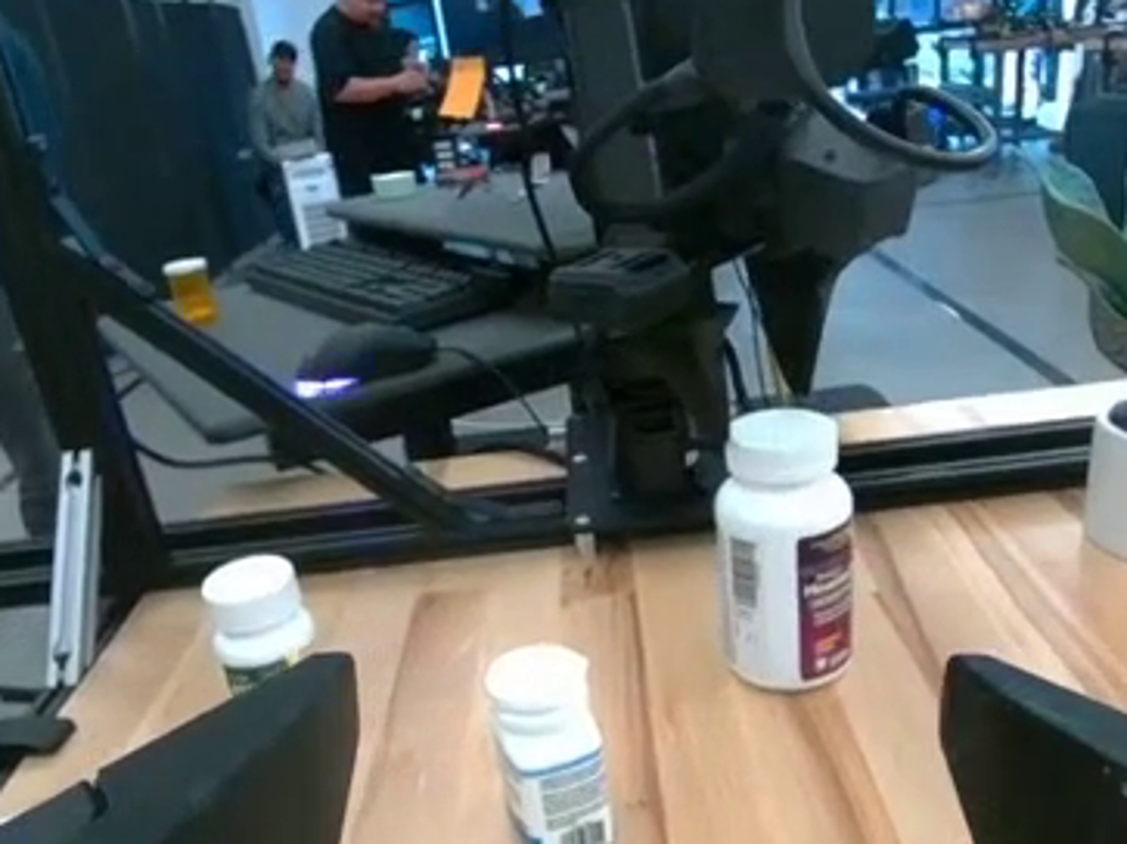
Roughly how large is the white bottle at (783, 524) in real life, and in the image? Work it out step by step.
Physical size ~ 13.8 cm
Opposite edges: (783, 411), (783, 690)
Size in pixels = 690 - 411 = 279 px
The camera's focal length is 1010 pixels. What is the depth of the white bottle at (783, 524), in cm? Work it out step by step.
Depth = focal length * physical size / size in pixels = 1010 * 13.8 / 279 = 50.0 cm
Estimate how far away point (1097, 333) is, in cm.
54.2
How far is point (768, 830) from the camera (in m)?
0.418
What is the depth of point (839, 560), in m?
0.473
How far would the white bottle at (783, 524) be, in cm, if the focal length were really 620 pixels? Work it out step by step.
Depth = focal length * physical size / size in pixels = 620 * 13.8 / 279 = 30.7 cm
